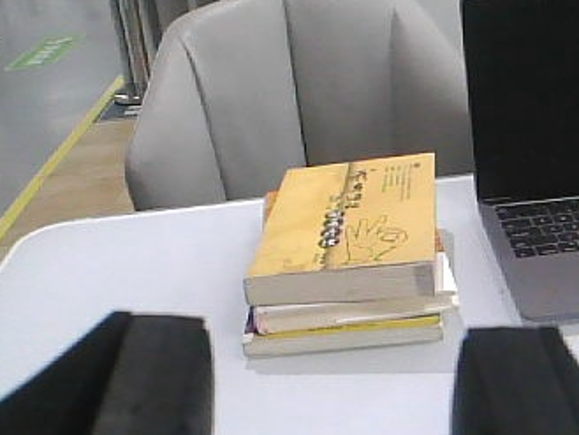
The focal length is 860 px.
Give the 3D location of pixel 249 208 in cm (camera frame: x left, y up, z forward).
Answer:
(4.3, 1.0, 92.2)

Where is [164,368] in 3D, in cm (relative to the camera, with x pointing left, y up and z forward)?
(1.5, -1.8, 10.5)

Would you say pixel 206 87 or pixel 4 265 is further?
pixel 206 87

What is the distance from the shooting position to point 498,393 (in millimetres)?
96

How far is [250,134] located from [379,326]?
22.58 inches

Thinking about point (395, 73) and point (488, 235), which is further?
point (395, 73)

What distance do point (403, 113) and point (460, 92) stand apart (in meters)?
0.09

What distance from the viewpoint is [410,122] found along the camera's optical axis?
1.15 m

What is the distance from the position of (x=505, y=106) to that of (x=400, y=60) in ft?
1.18

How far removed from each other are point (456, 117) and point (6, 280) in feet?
1.89

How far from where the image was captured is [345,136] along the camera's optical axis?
119.2 centimetres

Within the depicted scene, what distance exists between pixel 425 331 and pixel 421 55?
568 millimetres

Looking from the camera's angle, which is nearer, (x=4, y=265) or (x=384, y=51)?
(x=4, y=265)

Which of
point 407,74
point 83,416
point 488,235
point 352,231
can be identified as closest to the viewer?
point 83,416

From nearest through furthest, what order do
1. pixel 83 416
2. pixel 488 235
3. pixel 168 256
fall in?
pixel 83 416
pixel 488 235
pixel 168 256

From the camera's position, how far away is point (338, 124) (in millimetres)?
1191

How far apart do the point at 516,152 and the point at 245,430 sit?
393 mm

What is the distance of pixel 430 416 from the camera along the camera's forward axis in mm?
579

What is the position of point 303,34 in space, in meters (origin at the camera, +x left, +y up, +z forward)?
(-0.019, 0.254, 1.188)

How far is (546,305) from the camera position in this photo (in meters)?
0.66

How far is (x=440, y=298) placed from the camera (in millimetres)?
651

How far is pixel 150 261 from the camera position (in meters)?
0.84

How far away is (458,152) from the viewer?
1105mm
